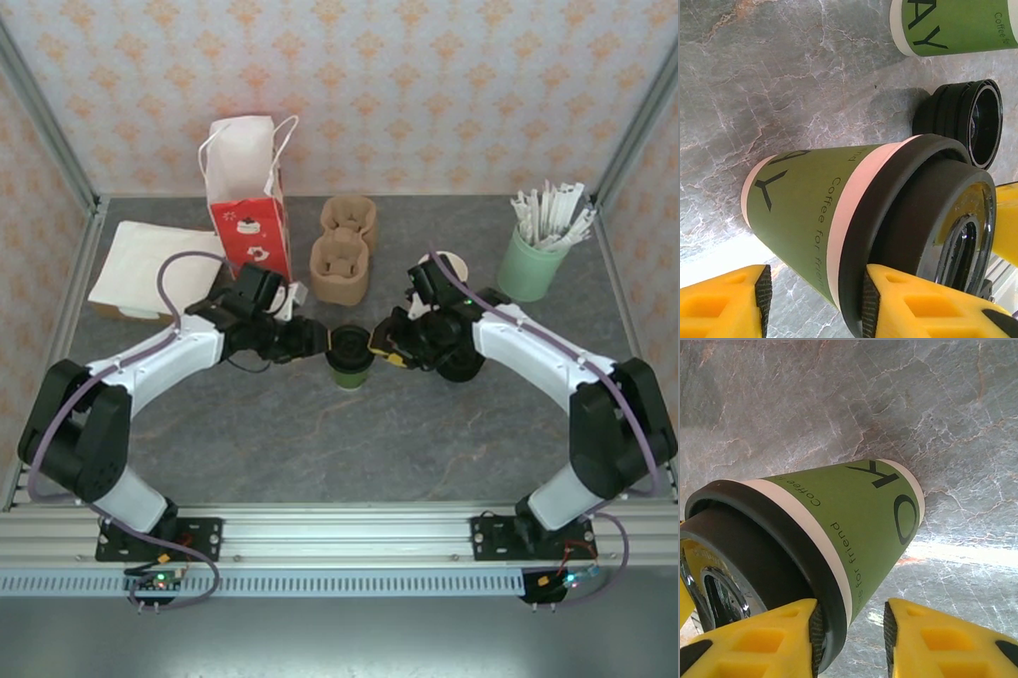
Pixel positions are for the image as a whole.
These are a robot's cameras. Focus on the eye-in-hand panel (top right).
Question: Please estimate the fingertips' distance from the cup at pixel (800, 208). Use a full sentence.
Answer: The gap between the jaw tips and the cup at pixel (800, 208) is about 0.031 metres.

